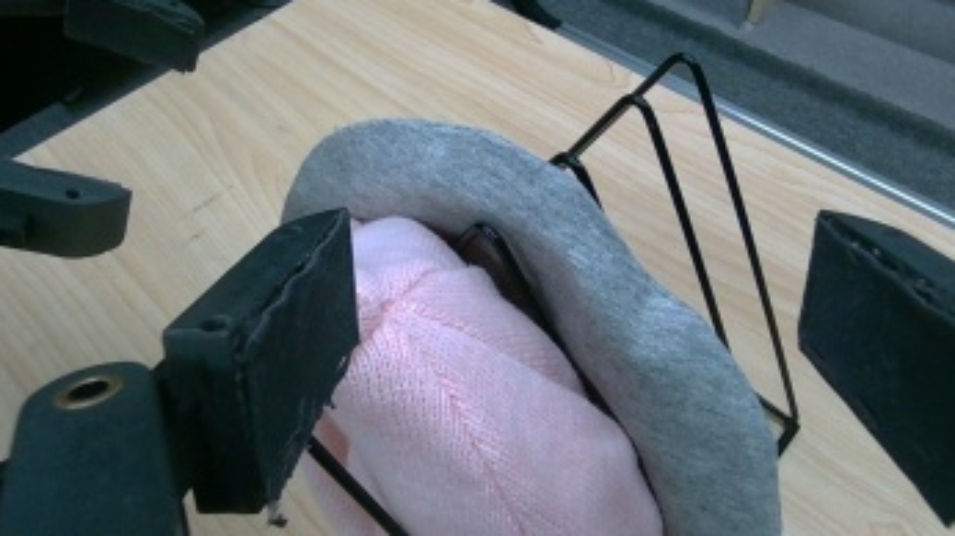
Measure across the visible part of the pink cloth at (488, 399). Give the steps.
True span ≈ 5.2 cm
Endpoints: (383, 501), (550, 340)
Span in pixels = √((550 − 383)² + (501 − 340)²) = 232 px
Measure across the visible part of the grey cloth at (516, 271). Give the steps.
True span ≈ 15.9 cm
Endpoints: (344, 130), (776, 483)
Span in pixels = √((776 − 344)² + (483 − 130)²) = 558 px
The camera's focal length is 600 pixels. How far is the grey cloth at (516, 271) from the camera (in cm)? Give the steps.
Depth = focal length × true span / span in pixels = 600 × 15.9 / 558 = 17.1 cm
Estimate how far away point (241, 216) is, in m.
0.387
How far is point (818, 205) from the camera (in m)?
0.372
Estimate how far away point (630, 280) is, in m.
0.148
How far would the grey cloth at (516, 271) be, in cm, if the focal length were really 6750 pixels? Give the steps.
Depth = focal length × true span / span in pixels = 6750 × 15.9 / 558 = 192.3 cm
